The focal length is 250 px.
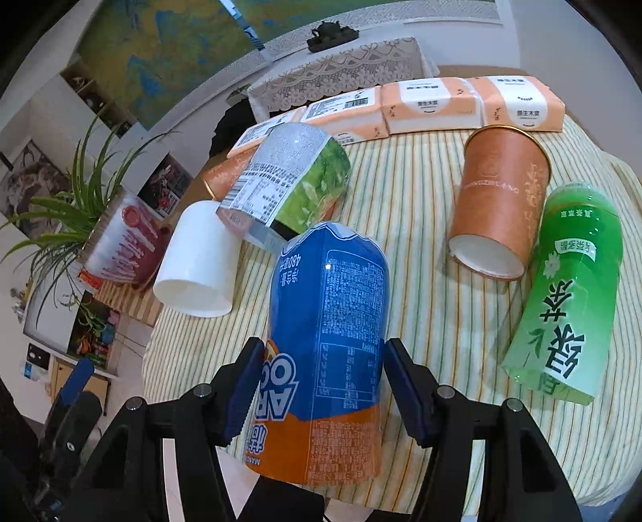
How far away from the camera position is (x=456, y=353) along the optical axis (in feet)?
0.426

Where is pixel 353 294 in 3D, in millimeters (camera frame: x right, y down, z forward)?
(13, 7, 108)

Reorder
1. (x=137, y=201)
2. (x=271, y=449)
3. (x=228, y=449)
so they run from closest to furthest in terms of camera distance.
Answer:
1. (x=271, y=449)
2. (x=228, y=449)
3. (x=137, y=201)

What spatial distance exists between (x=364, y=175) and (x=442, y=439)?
0.234 metres

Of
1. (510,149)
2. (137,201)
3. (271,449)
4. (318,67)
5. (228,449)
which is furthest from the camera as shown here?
(318,67)

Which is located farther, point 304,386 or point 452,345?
point 452,345

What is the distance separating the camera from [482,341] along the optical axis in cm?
12.6

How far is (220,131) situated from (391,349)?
5.263 feet

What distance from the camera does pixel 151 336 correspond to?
0.873 feet

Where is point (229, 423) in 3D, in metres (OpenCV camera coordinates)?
(-0.030, 0.046, 0.065)

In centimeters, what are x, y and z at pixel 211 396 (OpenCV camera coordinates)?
(-3.7, 3.9, 7.0)

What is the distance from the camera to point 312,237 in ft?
0.390

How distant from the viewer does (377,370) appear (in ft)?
0.345

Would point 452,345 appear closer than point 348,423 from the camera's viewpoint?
No

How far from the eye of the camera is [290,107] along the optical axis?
0.853m

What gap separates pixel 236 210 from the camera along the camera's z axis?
155 millimetres

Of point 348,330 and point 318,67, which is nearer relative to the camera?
point 348,330

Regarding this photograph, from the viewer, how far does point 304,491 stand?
12.1cm

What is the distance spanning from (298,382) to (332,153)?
16.2 centimetres

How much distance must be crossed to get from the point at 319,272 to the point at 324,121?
8.88 inches

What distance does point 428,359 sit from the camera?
0.136 metres

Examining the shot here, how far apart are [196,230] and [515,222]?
23.0cm

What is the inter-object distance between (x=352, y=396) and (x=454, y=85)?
312mm
